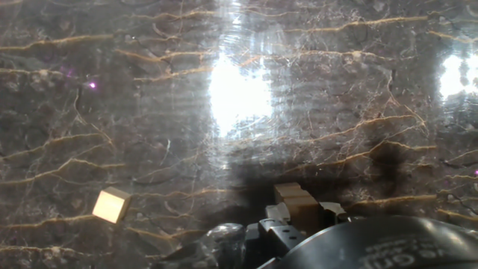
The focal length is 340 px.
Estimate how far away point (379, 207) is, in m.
0.281
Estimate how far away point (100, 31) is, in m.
0.278
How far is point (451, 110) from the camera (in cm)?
28.0
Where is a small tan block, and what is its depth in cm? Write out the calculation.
Pixel: (113, 200)
Endpoints: (106, 220), (117, 190)
Apparent size = sqrt((117 - 106)**2 + (220 - 190)**2) = 32 px
Physical size ~ 2.4 cm
Depth = focal length * physical size / apparent size = 340 * 2.4 / 32 = 25.5 cm
